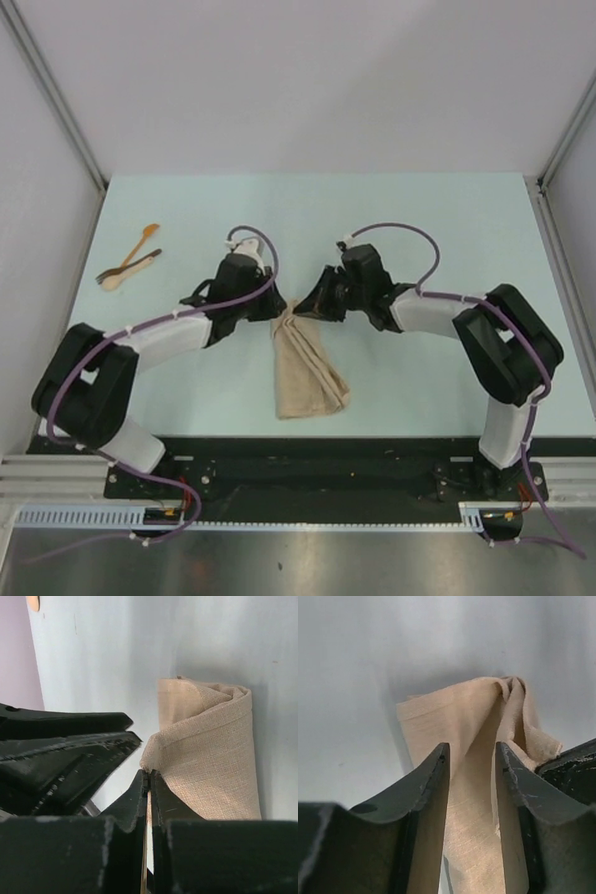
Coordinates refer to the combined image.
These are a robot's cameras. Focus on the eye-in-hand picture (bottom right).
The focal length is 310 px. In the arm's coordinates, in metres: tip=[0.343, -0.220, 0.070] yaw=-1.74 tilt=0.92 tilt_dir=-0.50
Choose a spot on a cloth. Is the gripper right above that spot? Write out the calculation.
Cloth: at (457, 711)
Spot straight below the gripper: (440, 739)
Offset right in the image ≈ 0.010 m
Offset up in the image ≈ 0.018 m
Image right, in the arm's axes = (cos(yaw), sin(yaw)) = (cos(-1.74), sin(-1.74)) = (-0.168, -0.986)
Image up, in the arm's axes = (-sin(yaw), cos(yaw)) = (0.986, -0.168)
Move = offset right × image right + offset up × image up = 0.010 × (-0.168, -0.986) + 0.018 × (0.986, -0.168) = (0.016, -0.013) m
New position = tip + move = (0.343, -0.220) + (0.016, -0.013) = (0.359, -0.233) m
Length of the move = √(0.016² + (-0.013)²) = 0.021 m
Lined up (within 0.02 m)? 0.021 ≥ 0.02, so no
